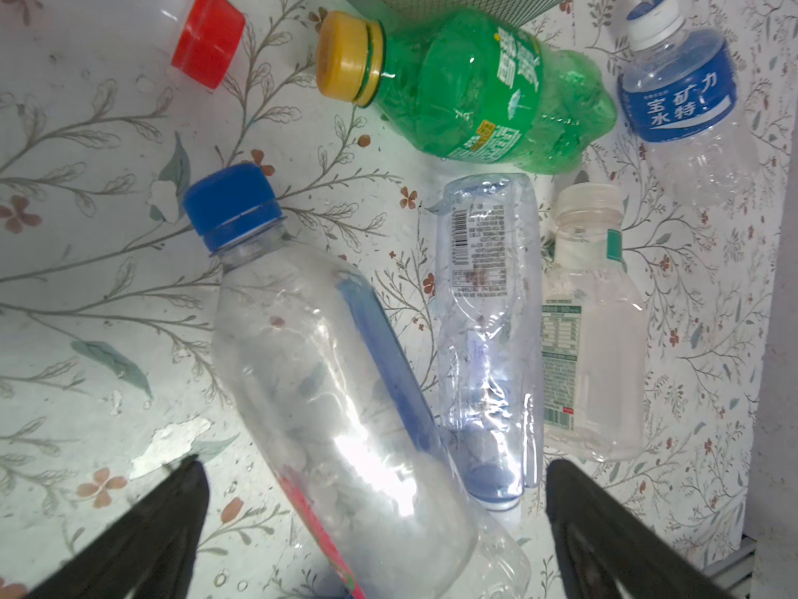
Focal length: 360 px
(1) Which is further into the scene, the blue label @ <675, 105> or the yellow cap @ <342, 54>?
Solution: The blue label
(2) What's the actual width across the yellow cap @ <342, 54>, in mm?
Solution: 28 mm
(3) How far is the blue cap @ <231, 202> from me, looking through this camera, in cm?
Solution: 12 cm
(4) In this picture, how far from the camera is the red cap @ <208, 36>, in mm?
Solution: 130 mm
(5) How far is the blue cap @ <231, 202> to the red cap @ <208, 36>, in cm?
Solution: 6 cm
